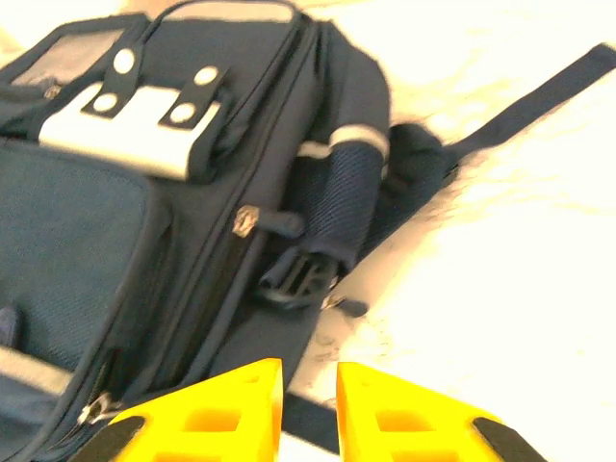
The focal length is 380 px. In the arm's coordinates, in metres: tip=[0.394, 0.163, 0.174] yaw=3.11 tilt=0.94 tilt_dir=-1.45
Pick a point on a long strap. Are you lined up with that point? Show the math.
Long strap: at (539, 101)
Going straight down, the gripper lands at: (366, 415)
Gap right in the picture ≈ 0.154 m
Gap up in the picture ≈ 0.225 m
Picture right, in the arm's axes = (cos(yaw), sin(yaw)) = (cos(3.11), sin(3.11)) = (-1.000, 0.032)
Picture up, in the arm's axes = (-sin(yaw), cos(yaw)) = (-0.032, -1.000)
Move = gap right × picture right + gap up × picture up = 0.154 × (-1.000, 0.032) + 0.225 × (-0.032, -1.000) = (-0.161, -0.220) m
Goal = tip + move = (0.394, 0.163) + (-0.161, -0.220) = (0.233, -0.057) m
Distance to move = √((-0.161)² + (-0.220)²) = 0.273 m
Lined up (within 0.02 m)? 0.273 ≥ 0.02, so no
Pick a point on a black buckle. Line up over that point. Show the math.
Black buckle: at (298, 279)
Going straight down, the gripper lands at: (366, 415)
Gap right in the picture ≈ -0.027 m
Gap up in the picture ≈ 0.064 m
Picture right, in the arm's axes = (cos(yaw), sin(yaw)) = (cos(3.11), sin(3.11)) = (-1.000, 0.032)
Picture up, in the arm's axes = (-sin(yaw), cos(yaw)) = (-0.032, -1.000)
Move = gap right × picture right + gap up × picture up = -0.027 × (-1.000, 0.032) + 0.064 × (-0.032, -1.000) = (0.025, -0.065) m
Goal = tip + move = (0.394, 0.163) + (0.025, -0.065) = (0.419, 0.098) m
Distance to move = √(0.025² + (-0.065)²) = 0.070 m
Lined up before the move (within 0.02 m)? 0.070 ≥ 0.02, so no
